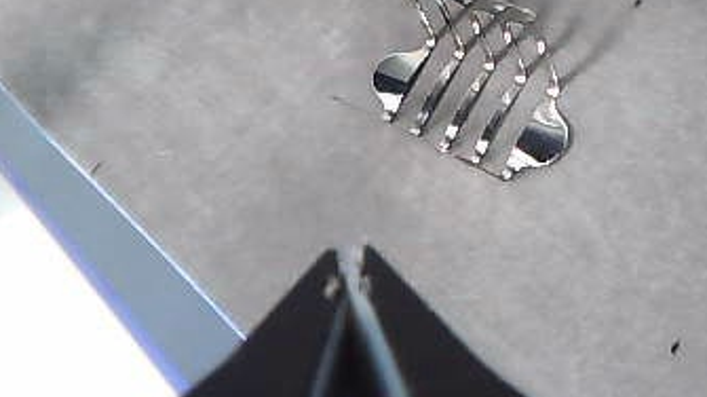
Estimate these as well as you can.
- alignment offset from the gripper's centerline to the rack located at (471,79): 2 in right, then 4 in down.
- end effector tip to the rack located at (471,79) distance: 15 in.
